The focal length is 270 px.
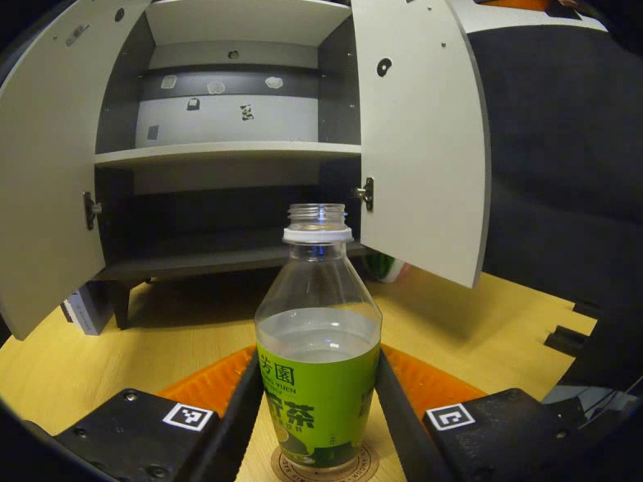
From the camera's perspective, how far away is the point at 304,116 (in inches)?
25.56

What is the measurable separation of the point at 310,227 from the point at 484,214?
215 millimetres

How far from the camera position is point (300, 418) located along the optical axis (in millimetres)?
102

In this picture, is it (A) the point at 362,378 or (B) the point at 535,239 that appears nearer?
(A) the point at 362,378

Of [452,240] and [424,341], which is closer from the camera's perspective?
[452,240]

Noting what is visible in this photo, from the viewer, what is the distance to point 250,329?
39.6cm

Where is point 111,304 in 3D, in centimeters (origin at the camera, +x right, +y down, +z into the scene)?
(-34.7, 12.2, 32.0)

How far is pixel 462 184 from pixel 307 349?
9.95 inches

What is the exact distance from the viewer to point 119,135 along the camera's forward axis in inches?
14.61

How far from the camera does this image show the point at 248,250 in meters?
0.469

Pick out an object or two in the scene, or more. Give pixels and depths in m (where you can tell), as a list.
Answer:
- cabinet [231, 149]: 0.354 m
- coaster [327, 476]
- table [182, 338]: 0.350 m
- bottle [318, 347]: 0.100 m

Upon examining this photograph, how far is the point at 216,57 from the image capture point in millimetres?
500

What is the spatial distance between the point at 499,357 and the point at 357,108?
1.813 ft

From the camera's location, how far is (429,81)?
259 millimetres

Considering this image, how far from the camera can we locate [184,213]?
1.871 feet

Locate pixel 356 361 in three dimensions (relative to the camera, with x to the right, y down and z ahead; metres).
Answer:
(0.015, 0.060, 0.103)

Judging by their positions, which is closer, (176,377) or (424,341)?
(176,377)

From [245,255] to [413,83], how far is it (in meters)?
0.408
